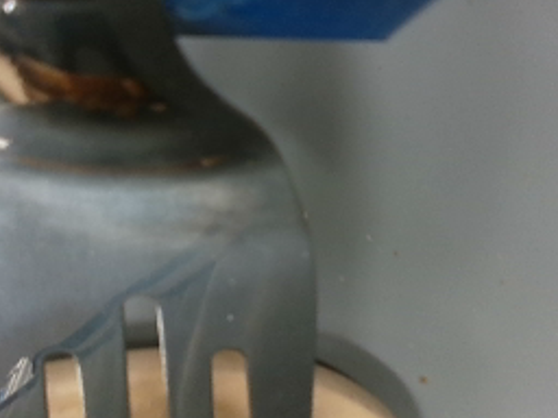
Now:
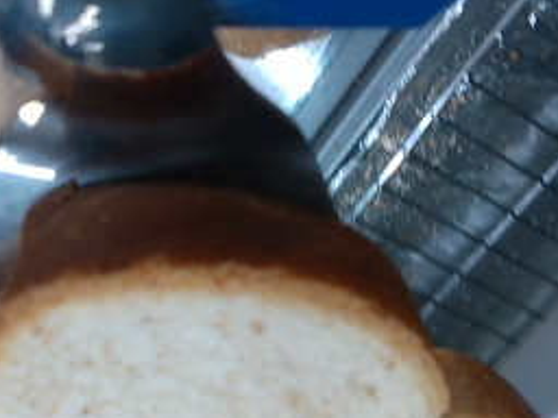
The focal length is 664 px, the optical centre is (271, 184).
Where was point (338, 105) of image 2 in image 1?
out of view
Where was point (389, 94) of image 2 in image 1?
out of view
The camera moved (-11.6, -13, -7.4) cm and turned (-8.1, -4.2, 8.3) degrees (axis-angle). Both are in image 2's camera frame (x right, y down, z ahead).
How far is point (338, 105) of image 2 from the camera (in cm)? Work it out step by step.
In image 1: out of view, so can't triangulate
Depth by eye ≈ 31.3 cm
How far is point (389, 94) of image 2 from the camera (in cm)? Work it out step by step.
In image 1: out of view, so can't triangulate
Depth by eye ≈ 29.8 cm
